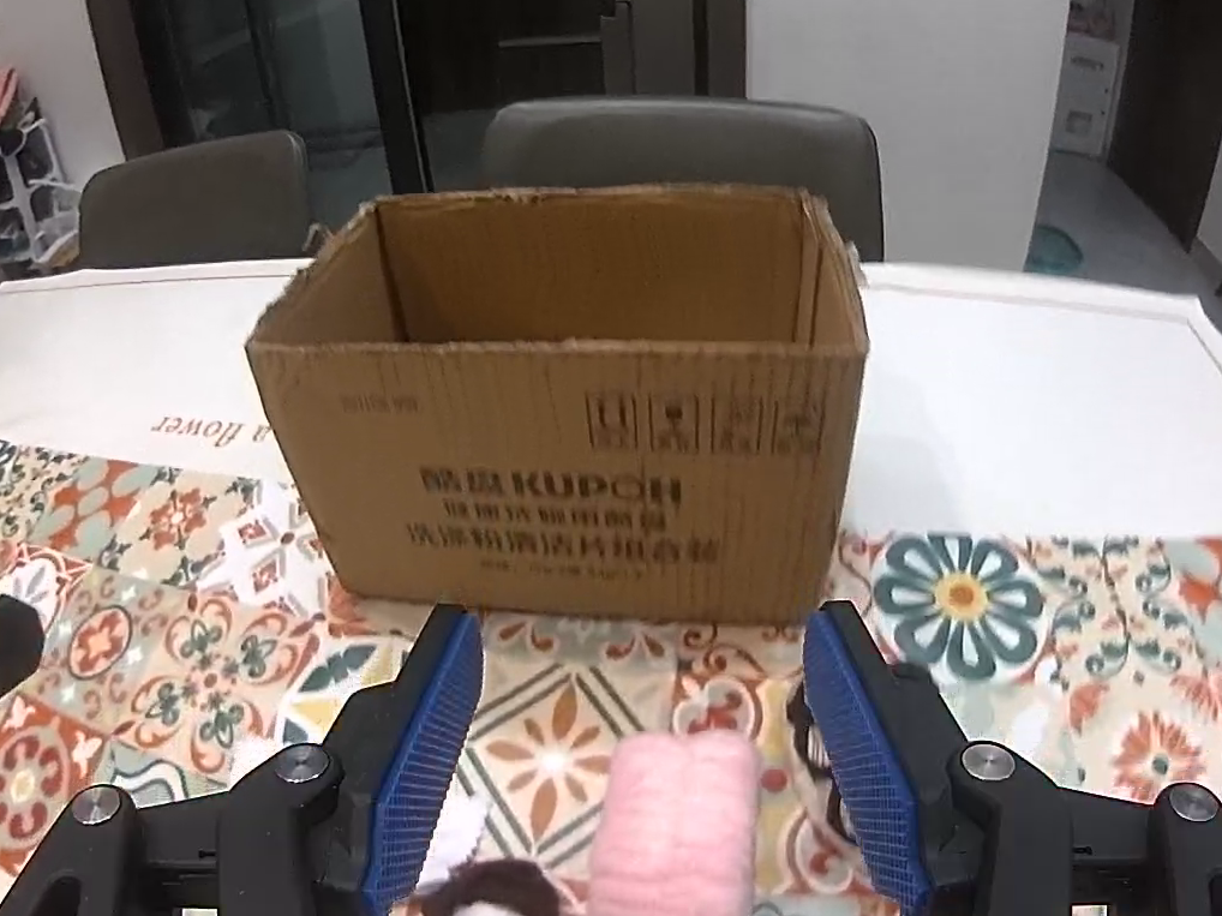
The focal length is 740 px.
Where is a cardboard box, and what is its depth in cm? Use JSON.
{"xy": [586, 402], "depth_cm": 25.3}
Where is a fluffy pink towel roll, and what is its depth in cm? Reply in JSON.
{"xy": [674, 857], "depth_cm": 20.6}
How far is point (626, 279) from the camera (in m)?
0.384
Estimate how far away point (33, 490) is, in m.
0.425
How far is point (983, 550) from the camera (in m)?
0.359
